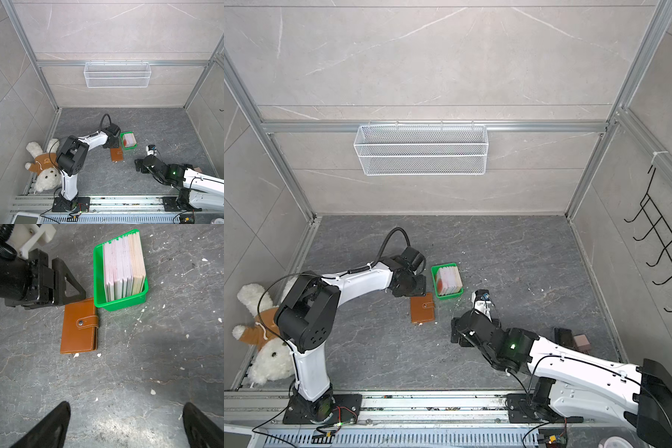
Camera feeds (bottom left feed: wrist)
| the holder at (x=78, y=328) ahead of fingertips along the tool axis | 167 millimeters |
| jaw alignment to the green tray at (x=97, y=282) | left 50 millimeters, up 67 millimeters |
| the green tray at (x=97, y=282) depth along approach from fingertips | 189 millimeters |
| side shift to align with the holder at (x=78, y=328) | left 92 millimeters |
